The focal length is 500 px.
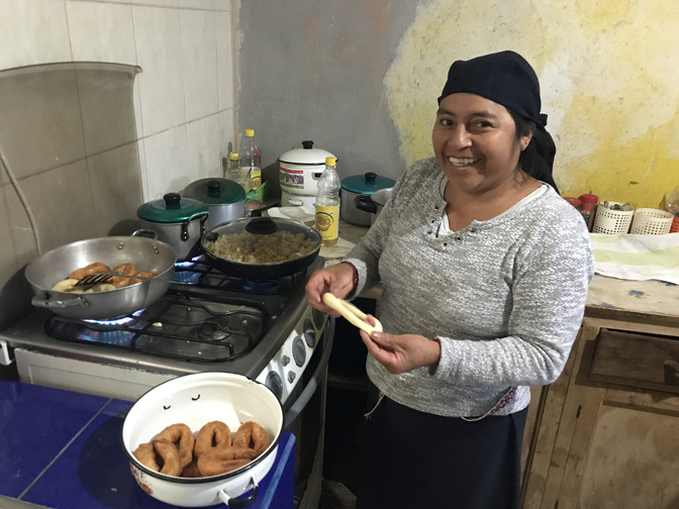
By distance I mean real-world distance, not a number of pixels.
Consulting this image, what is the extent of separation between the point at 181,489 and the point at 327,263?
3.10 feet

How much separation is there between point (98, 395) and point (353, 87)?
1441mm

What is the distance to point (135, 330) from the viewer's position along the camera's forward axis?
1001 mm

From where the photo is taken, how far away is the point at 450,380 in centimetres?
94

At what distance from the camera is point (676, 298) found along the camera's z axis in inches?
55.7

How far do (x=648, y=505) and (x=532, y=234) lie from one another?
3.99 ft

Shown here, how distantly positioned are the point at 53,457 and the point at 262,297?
1.77ft

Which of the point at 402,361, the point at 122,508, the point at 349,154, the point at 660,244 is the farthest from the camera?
the point at 349,154

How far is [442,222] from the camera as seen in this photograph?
103 centimetres

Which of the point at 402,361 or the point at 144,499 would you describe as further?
the point at 402,361

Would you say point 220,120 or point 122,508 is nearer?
point 122,508

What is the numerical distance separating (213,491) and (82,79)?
38.3 inches

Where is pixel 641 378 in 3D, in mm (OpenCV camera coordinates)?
(851, 349, 1412)

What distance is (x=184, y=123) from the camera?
1.66 meters

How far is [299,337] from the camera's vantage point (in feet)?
3.76

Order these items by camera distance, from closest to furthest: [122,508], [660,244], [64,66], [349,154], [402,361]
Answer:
[122,508] < [402,361] < [64,66] < [660,244] < [349,154]

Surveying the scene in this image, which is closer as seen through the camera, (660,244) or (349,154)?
(660,244)

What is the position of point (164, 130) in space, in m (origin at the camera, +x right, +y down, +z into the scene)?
(-0.54, -0.38, 1.53)

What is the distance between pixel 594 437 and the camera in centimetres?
151

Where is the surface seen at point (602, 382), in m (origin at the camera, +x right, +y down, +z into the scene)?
(0.76, 0.37, 1.44)

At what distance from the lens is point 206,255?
126cm

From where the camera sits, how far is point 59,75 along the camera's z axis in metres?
1.10

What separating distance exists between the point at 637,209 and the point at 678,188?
0.53 ft
